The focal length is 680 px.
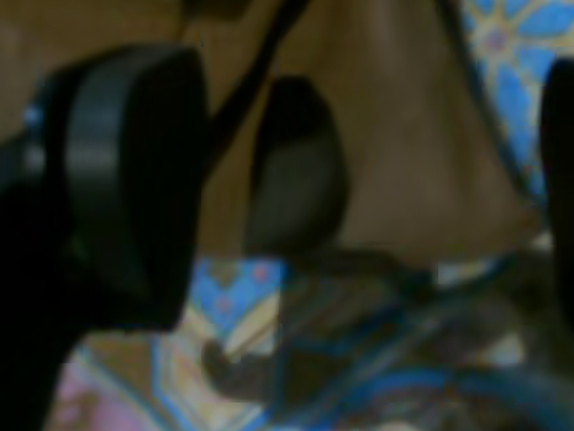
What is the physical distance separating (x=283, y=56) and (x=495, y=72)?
2.04 inches

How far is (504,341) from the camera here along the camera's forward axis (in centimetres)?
17.6

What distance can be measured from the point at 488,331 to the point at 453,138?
0.173 ft

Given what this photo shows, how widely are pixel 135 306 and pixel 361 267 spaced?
3.61 inches

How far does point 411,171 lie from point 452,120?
0.02 m

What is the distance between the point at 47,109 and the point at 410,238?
107 millimetres

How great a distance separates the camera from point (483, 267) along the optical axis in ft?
0.56

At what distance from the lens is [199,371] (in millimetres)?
193

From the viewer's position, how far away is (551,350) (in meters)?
0.17

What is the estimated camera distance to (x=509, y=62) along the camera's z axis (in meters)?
0.16

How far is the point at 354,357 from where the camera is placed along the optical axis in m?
0.18

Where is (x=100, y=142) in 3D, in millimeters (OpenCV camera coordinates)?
(-21, -9, 80)

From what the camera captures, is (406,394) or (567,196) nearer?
(567,196)

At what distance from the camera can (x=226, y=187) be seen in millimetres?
166

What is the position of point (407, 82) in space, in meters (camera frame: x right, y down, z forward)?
(0.029, -0.032, 0.157)

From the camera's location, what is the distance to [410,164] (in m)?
0.16

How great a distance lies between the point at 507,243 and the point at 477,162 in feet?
0.08

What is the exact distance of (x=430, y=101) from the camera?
0.16m

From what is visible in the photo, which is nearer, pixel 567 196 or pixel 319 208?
pixel 567 196

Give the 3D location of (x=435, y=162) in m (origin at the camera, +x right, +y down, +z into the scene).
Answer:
(0.036, -0.013, 0.160)
